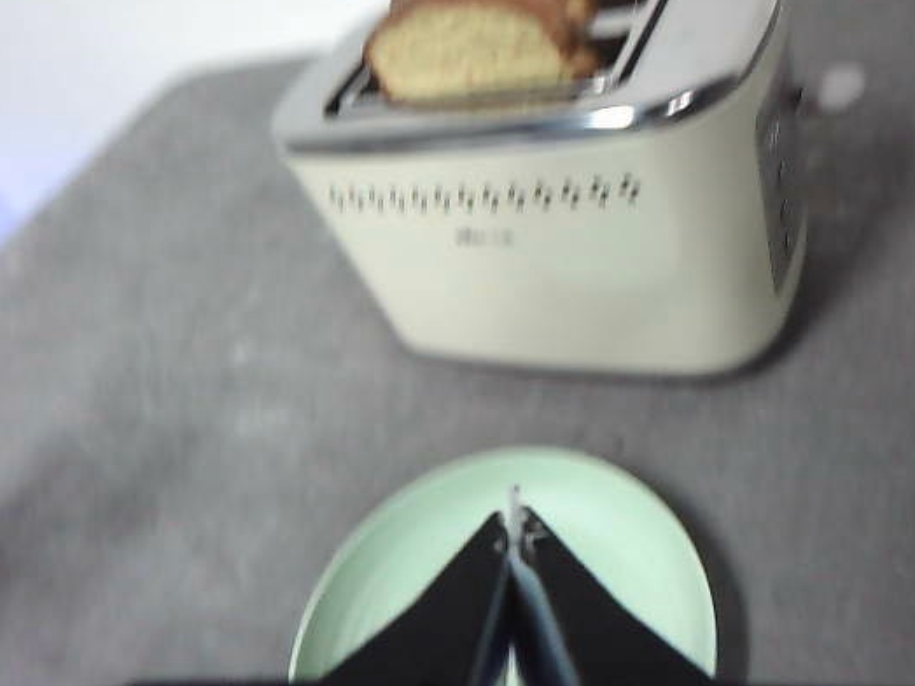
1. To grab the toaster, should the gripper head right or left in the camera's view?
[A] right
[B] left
[A] right
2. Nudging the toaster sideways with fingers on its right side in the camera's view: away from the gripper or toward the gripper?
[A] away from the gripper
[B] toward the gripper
[B] toward the gripper
